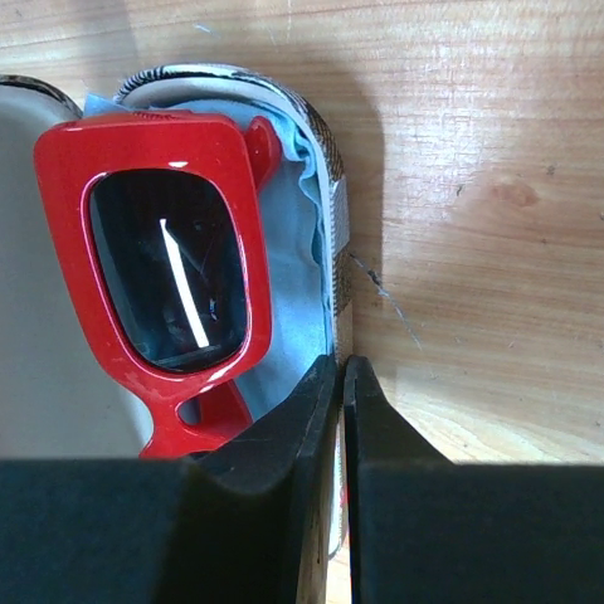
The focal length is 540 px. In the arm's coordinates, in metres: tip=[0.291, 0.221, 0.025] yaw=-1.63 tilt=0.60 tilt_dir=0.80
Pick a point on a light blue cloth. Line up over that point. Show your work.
Light blue cloth: at (290, 200)
Spot straight below the gripper: (354, 357)
Error right in the picture ~ -0.010 m
Error up in the picture ~ 0.048 m
Picture right, in the arm's axes = (cos(yaw), sin(yaw)) = (cos(-1.63), sin(-1.63)) = (-0.059, -0.998)
Picture up, in the arm's axes = (-sin(yaw), cos(yaw)) = (0.998, -0.059)
Move = error right * picture right + error up * picture up = -0.010 * (-0.059, -0.998) + 0.048 * (0.998, -0.059) = (0.048, 0.007) m
Goal = tip + move = (0.291, 0.221) + (0.048, 0.007) = (0.339, 0.228) m
Distance to move = sqrt(0.048**2 + 0.007**2) = 0.049 m
Lined up to begin with (within 0.02 m)? 0.049 >= 0.02, so no
